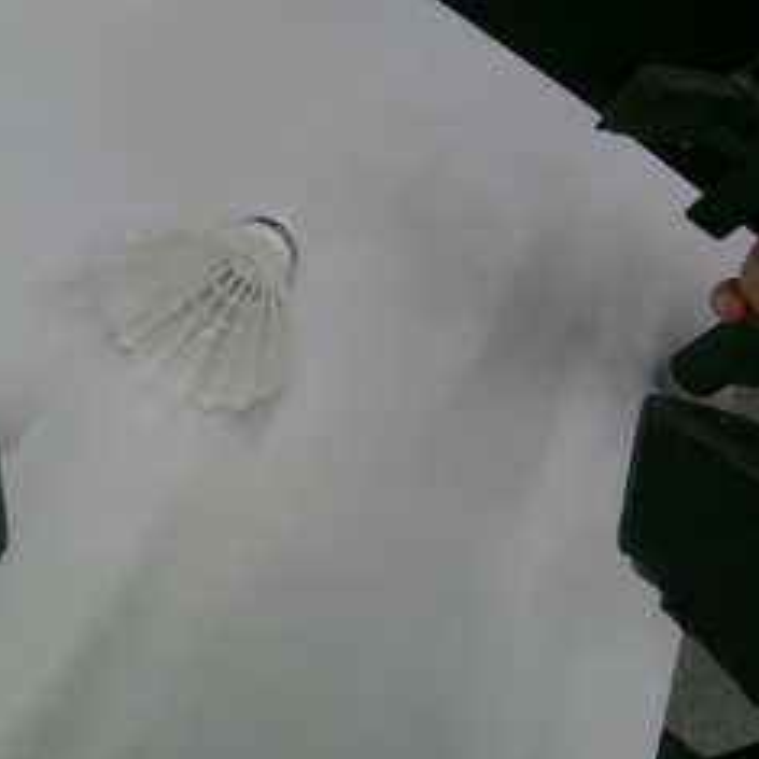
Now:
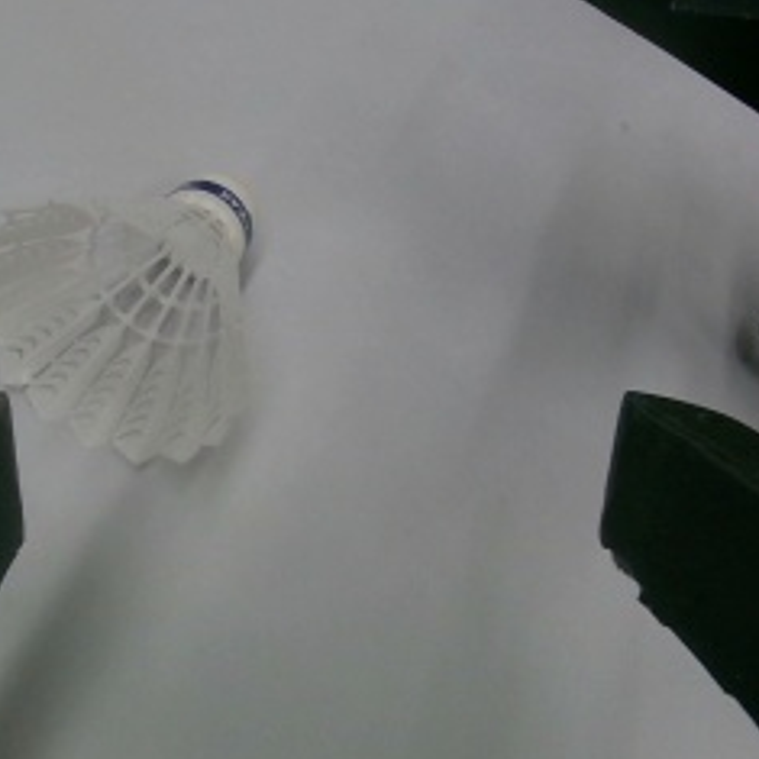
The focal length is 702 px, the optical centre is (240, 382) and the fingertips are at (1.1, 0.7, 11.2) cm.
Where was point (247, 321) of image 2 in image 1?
[289, 317]
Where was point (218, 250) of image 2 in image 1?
[276, 267]
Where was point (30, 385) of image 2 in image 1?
[136, 349]
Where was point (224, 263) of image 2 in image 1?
[279, 276]
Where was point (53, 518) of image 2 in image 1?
[143, 442]
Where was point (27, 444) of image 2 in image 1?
[131, 389]
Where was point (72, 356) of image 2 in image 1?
[164, 332]
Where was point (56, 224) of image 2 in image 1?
[169, 240]
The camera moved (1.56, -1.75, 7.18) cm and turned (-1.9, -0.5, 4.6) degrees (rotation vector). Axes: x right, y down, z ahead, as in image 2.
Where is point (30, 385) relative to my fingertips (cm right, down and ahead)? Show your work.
Match in image 1: (136, 349)
Lens distortion: small
With the camera's turn undone = (136, 349) rotated by (1.9, 0.5, -4.6) degrees = (139, 334)
Shift in x = 139 - 30 = 109 px
Pixels from centre = 139 - 240 = -101 px
Depth = (focal length * move right - pixels from centre * move ahead) / shift = (702 * 1.56 - (-101) * 7.18) / 109 = (1095.12 - (-725.18)) / 109 = 1820.3 / 109 = 16.7 cm
Right of the camera = (x - centre x) * depth / focal length = (30 - 240) * 16.7 / 702 = -5.0 cm
Down from the camera = (y - centre y) * depth / focal length = (385 - 382) * 16.7 / 702 = 0.1 cm
Offset = (right, down, depth) - fingertips = (-5.0, 0.1, 16.7) - (1.1, 0.7, 11.2) = (-6.1, -0.6, 5.5) cm
Between the fingers? no
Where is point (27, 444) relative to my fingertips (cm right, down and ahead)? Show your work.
Match in image 1: (131, 389)
Lens distortion: small
With the camera's turn undone = (131, 389) rotated by (1.9, 0.5, -4.6) degrees = (137, 374)
Shift in x = 137 - 27 = 110 px
Pixels from centre = 137 - 240 = -103 px
Depth = (focal length * move right - pixels from centre * move ahead) / shift = (702 * 1.56 - (-103) * 7.18) / 110 = (1095.12 - (-739.54)) / 110 = 1834.66 / 110 = 16.7 cm
Right of the camera = (x - centre x) * depth / focal length = (27 - 240) * 16.7 / 702 = -5.1 cm
Down from the camera = (y - centre y) * depth / focal length = (444 - 382) * 16.7 / 702 = 1.5 cm
Offset = (right, down, depth) - fingertips = (-5.1, 1.5, 16.7) - (1.1, 0.7, 11.2) = (-6.2, 0.8, 5.5) cm
Between the fingers? no
